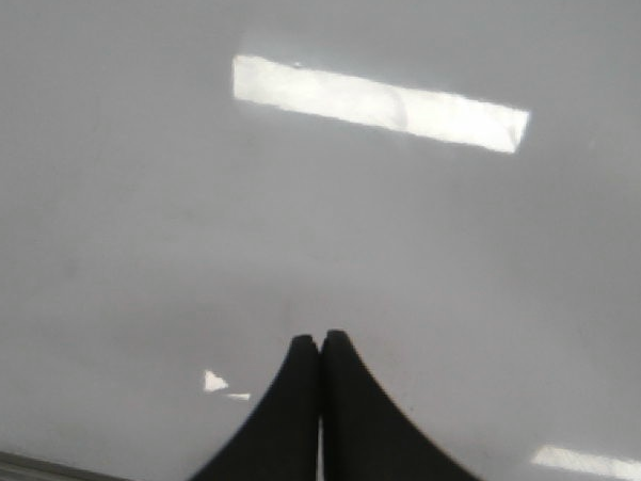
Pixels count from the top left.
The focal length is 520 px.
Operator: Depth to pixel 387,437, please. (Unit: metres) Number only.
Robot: 0.075
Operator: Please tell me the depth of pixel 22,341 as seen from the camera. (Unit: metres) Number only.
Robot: 0.184
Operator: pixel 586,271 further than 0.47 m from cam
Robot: no
